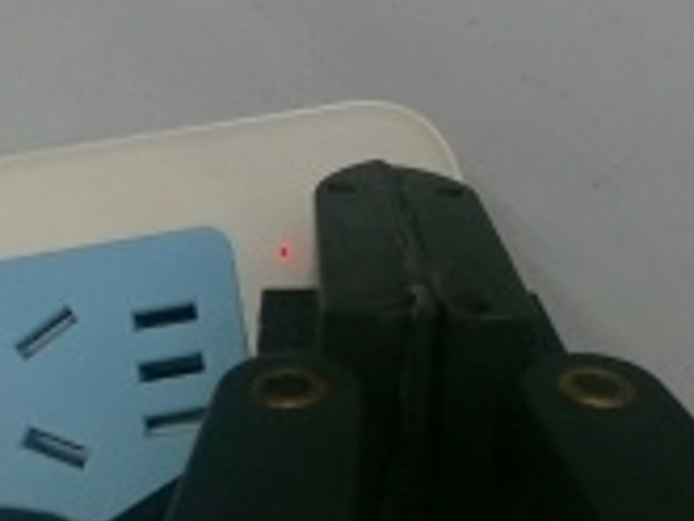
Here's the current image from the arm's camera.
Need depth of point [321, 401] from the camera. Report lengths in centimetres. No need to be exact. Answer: 7 centimetres
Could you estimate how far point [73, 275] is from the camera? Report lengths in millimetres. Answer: 110 millimetres
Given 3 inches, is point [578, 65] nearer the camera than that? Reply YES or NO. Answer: NO
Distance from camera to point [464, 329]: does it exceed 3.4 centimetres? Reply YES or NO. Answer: YES
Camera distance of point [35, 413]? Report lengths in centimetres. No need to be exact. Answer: 10 centimetres
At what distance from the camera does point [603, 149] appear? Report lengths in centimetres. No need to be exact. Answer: 15 centimetres
